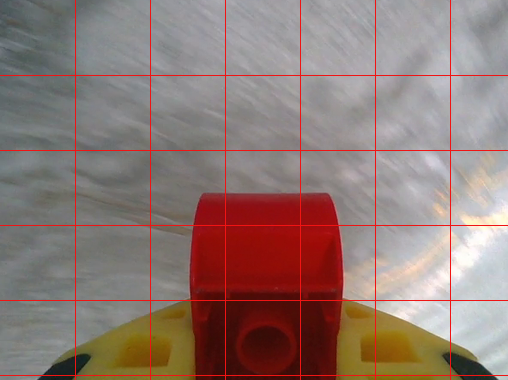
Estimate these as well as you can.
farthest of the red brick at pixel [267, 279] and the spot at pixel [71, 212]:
spot at pixel [71, 212]
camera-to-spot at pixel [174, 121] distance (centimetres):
13.9
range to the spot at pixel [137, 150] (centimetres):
14.2
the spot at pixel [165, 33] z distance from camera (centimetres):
13.5
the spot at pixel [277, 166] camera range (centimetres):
13.6
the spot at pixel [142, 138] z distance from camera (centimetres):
14.1
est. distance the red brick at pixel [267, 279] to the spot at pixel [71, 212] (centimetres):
11.5
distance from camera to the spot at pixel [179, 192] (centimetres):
14.2
